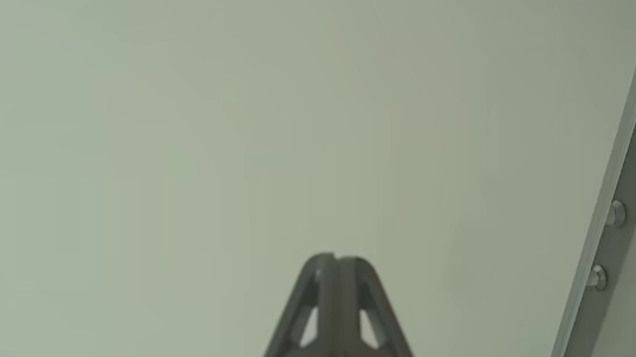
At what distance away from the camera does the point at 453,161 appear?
69.9cm

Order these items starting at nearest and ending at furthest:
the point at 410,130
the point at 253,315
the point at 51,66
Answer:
the point at 51,66 < the point at 410,130 < the point at 253,315

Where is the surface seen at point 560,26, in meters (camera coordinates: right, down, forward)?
(0.263, -0.163, 0.638)

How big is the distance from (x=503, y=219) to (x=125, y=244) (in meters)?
0.471

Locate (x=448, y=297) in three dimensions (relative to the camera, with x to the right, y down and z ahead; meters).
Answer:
(0.179, 0.164, 0.785)

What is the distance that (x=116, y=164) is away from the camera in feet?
2.152

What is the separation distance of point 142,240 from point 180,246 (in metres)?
0.045

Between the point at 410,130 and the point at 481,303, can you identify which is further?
the point at 481,303

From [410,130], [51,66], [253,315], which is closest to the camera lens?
[51,66]

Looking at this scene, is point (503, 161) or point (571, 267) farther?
point (571, 267)

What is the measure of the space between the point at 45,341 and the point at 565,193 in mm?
695

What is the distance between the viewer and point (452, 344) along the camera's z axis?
0.822 metres

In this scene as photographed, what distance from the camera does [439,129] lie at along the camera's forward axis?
2.231 feet

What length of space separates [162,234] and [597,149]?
538 millimetres

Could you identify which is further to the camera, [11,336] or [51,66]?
[11,336]

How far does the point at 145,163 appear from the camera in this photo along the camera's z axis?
659 millimetres

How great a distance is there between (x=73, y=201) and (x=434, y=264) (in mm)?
453

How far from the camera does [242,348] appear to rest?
0.783 meters

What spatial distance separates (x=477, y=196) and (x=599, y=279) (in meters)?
0.272

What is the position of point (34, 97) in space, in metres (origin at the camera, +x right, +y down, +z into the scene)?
(-0.297, -0.084, 0.614)

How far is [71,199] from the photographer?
666 mm

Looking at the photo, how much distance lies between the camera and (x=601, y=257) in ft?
2.805

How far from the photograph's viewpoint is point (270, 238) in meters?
0.719
